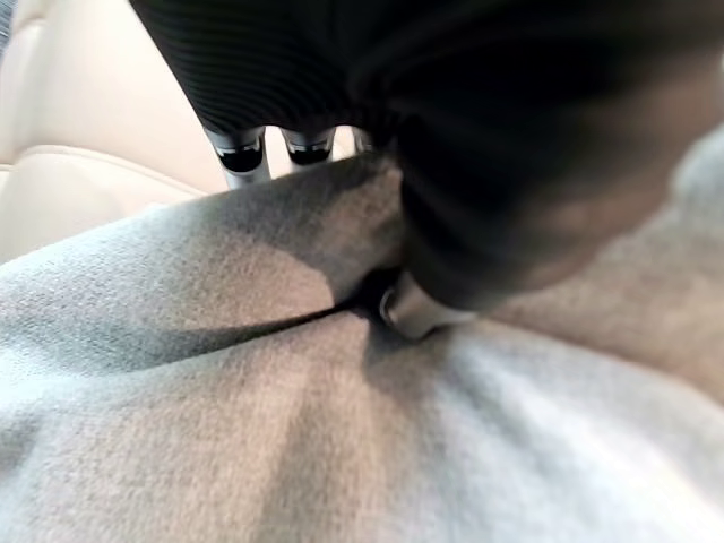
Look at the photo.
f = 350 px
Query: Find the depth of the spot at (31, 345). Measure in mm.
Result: The camera is 85 mm from the spot at (31, 345).
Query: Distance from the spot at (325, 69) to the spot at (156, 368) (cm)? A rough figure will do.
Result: Somewhere around 7 cm.
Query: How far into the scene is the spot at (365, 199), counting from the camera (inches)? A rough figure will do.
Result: Maybe 4 in.
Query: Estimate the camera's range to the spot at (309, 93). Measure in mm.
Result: About 72 mm from the camera.
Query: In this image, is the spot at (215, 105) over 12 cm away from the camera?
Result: no
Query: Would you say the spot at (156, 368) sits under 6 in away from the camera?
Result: yes
